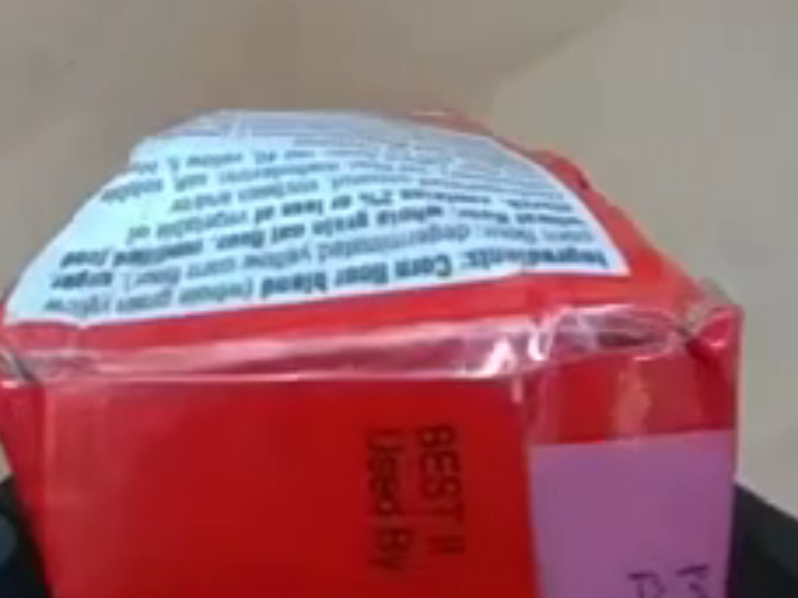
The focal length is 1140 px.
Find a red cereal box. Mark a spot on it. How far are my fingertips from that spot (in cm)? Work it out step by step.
Where the fingertips would meet: at (353, 414), depth ≈ 11.0 cm
Red cereal box: at (355, 368), depth ≈ 5.9 cm
Forward = object depth - fingertip depth = 5.9 - 11.0 = -5.1 cm
Right of the fingertips ≈ -0.5 cm
Down from the fingertips ≈ -1.1 cm
Distance = sqrt(forward^2 + right^2 + down^2) = sqrt((-5.1)^2 + (-0.5)^2 + (-1.1)^2) = 5.2 cm
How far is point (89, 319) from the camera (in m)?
0.065
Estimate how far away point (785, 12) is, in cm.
20.6
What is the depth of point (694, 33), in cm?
20.7
